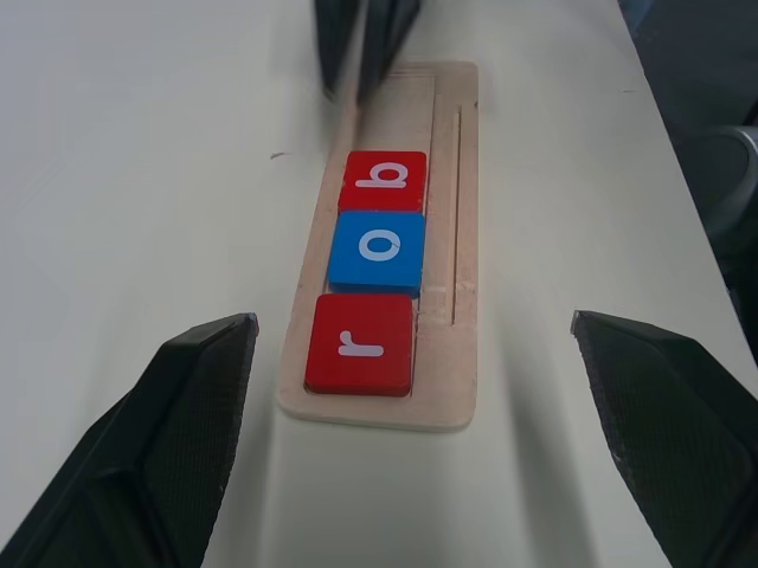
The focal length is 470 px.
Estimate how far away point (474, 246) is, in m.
0.15
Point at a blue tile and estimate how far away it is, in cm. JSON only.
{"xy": [377, 247], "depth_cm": 14.4}
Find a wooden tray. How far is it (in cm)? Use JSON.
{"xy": [422, 109], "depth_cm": 18.7}
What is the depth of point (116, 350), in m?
0.15
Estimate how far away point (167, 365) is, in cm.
7.3
